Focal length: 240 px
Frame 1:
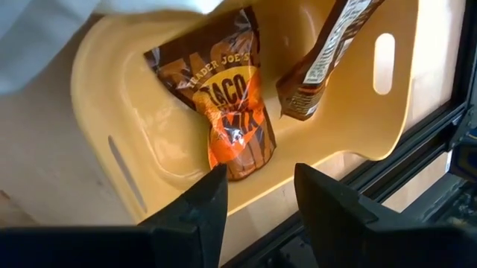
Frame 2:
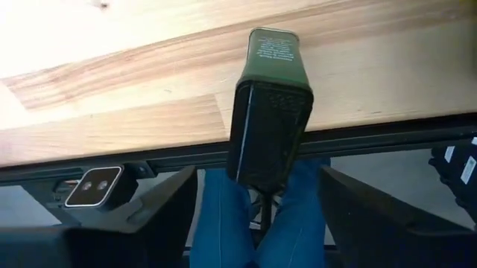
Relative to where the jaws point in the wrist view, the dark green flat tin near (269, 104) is 3.3 centimetres up.
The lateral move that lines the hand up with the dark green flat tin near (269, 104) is 0.2 centimetres to the right.
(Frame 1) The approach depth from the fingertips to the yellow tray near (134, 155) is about 6.0 centimetres.
